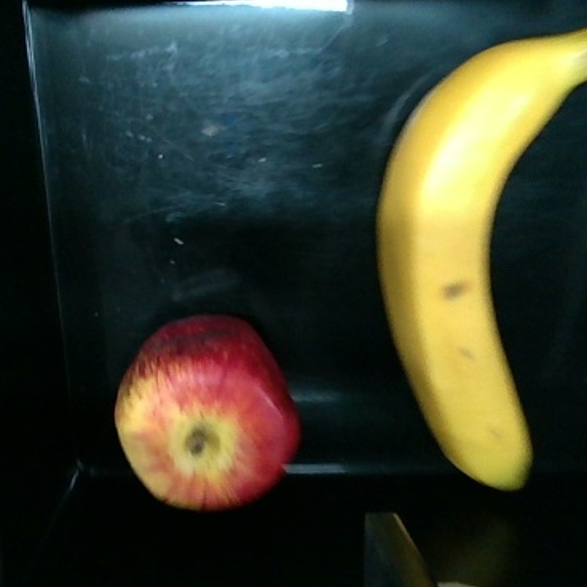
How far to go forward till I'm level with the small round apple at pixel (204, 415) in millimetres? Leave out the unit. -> 56
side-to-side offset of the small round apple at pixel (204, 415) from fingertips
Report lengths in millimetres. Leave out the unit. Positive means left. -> -3
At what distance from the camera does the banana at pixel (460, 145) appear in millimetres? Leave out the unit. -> 218
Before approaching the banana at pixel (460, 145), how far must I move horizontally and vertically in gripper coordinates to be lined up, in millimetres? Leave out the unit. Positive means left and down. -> [-93, -110]
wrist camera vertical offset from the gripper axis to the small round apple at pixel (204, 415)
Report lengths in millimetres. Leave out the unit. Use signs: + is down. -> -15
